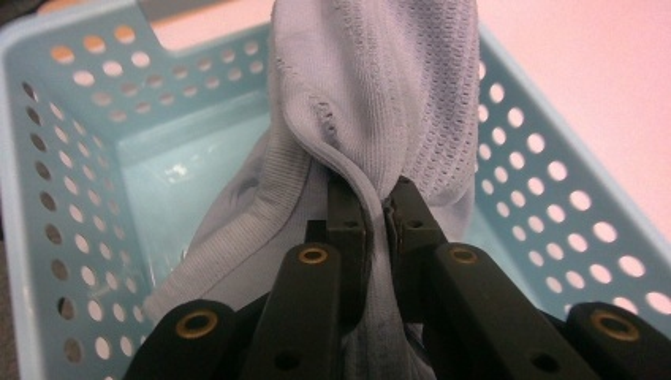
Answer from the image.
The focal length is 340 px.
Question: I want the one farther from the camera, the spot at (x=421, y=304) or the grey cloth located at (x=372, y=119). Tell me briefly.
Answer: I'd go with the grey cloth located at (x=372, y=119).

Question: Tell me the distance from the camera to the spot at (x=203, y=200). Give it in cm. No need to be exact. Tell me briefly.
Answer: Maybe 21 centimeters.

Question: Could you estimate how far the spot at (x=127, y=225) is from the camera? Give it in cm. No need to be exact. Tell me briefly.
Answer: 19 centimeters, roughly.

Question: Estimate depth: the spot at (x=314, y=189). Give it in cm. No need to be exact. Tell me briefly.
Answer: Somewhere near 11 centimeters.

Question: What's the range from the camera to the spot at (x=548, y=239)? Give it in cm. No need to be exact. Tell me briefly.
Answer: 17 centimeters or so.

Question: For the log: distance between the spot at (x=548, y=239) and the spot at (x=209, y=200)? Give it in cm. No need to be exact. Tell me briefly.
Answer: About 19 centimeters.

